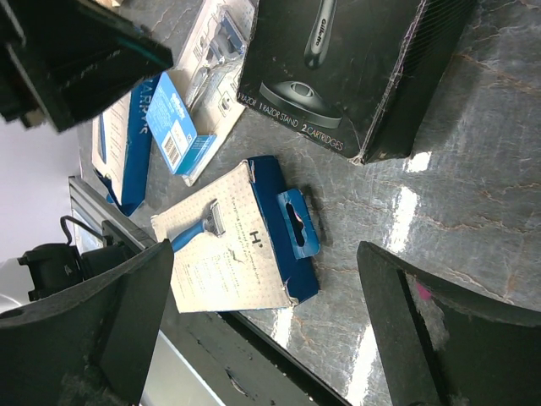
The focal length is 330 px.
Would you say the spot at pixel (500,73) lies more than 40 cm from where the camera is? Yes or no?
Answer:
no
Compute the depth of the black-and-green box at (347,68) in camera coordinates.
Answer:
15.6 cm, roughly.
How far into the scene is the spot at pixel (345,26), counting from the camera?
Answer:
Maybe 15.3 cm.
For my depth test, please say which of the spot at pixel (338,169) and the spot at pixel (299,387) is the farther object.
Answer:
the spot at pixel (299,387)
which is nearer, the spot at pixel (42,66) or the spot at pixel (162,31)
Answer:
The spot at pixel (42,66) is closer.
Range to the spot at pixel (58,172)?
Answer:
About 70.4 cm from the camera.
